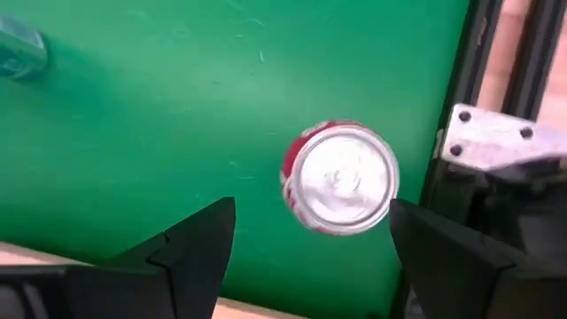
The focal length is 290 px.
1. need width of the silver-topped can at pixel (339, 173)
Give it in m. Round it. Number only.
0.06
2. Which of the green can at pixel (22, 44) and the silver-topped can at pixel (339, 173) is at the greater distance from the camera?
green can
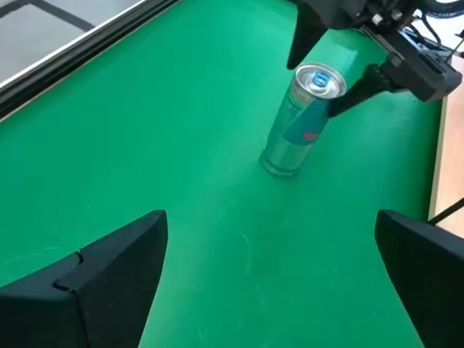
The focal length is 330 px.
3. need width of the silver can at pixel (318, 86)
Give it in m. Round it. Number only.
0.05
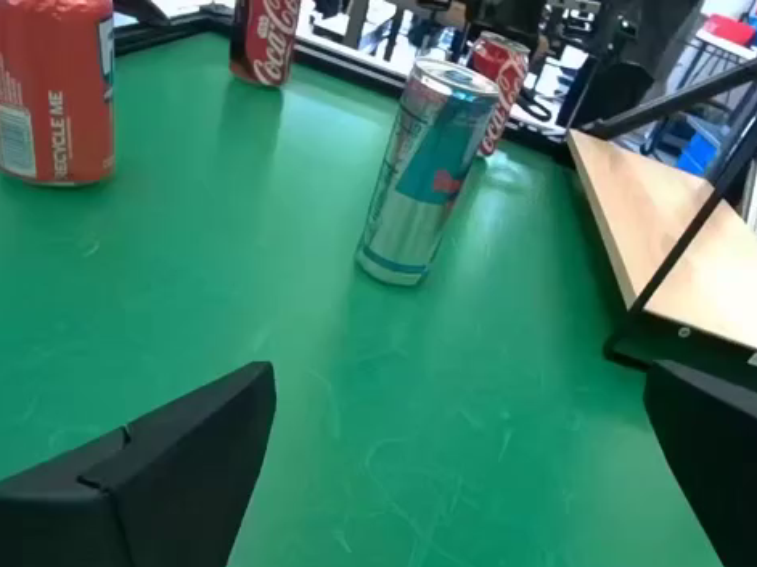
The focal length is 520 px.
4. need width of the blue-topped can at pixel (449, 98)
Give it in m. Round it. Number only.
0.05
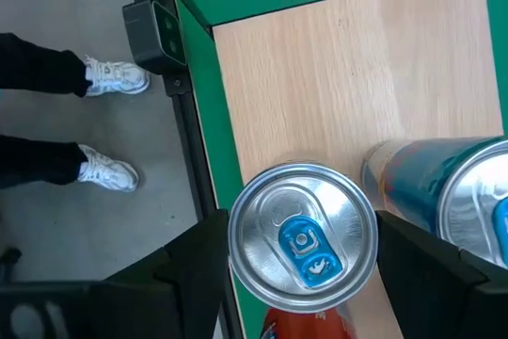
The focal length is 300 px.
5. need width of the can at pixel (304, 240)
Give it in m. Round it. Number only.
0.04
